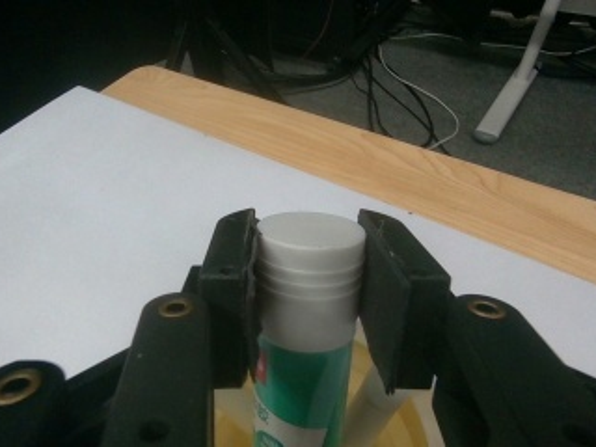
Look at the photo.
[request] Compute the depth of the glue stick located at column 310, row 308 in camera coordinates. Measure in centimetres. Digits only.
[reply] 8.8
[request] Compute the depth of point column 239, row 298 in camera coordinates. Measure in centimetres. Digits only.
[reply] 7.3
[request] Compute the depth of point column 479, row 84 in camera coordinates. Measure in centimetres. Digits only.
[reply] 151.6
